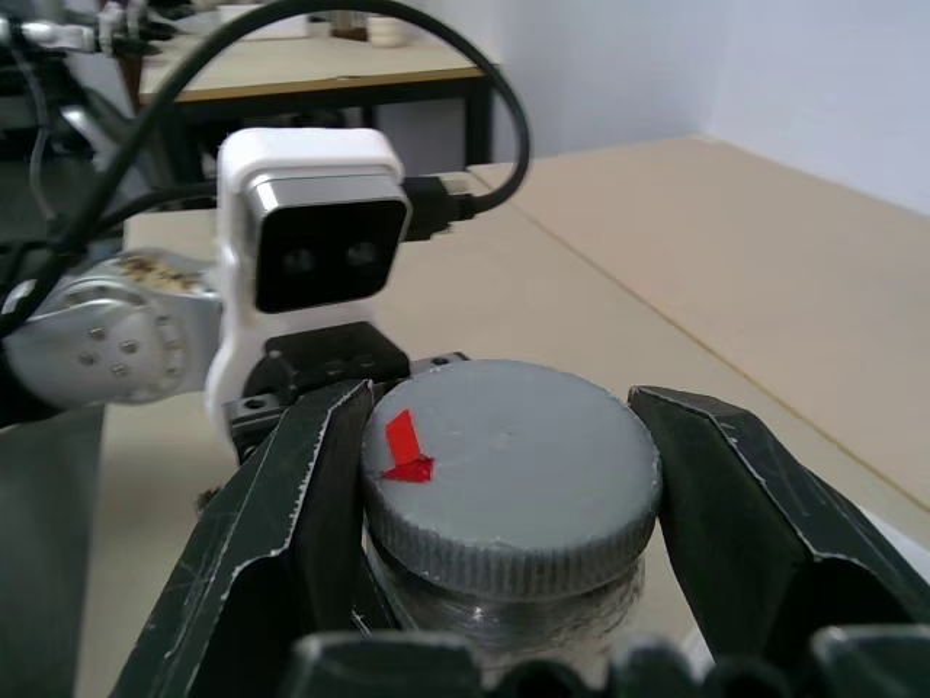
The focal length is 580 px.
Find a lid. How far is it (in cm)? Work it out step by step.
Position in the image: (531, 505)
Edges: (365, 480), (660, 480)
Size in the image = 660 - 365 = 295 px
Actual size ≈ 4.3 cm
Depth = focal length × actual size / size in the image = 580 × 4.3 / 295 = 8.5 cm
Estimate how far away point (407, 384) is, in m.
0.101
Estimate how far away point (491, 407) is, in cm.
9.6
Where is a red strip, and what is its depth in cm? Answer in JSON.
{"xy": [411, 466], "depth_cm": 8.4}
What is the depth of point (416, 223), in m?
0.182
